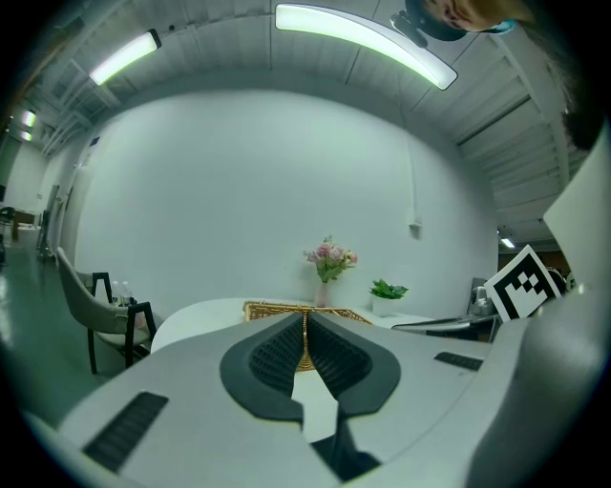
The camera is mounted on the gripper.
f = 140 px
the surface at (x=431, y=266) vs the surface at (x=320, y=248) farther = the surface at (x=431, y=266)
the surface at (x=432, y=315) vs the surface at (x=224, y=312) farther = the surface at (x=432, y=315)
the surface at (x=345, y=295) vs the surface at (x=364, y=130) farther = the surface at (x=364, y=130)
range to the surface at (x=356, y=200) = 84 cm
